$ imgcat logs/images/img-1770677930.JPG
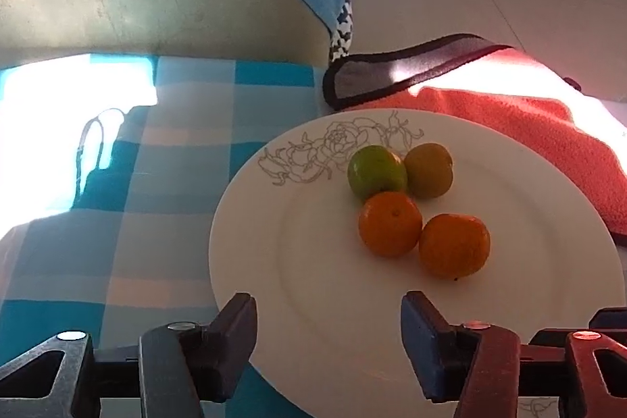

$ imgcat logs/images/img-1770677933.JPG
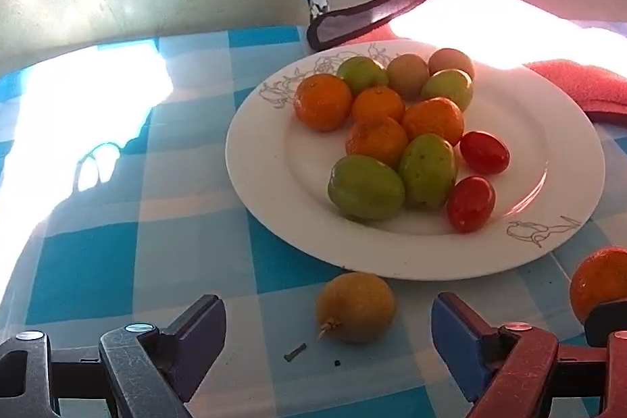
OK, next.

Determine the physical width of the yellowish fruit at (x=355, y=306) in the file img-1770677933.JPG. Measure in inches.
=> ~1.2 inches.
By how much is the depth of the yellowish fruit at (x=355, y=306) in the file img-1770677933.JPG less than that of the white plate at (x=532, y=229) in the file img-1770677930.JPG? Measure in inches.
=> 2.9 inches.
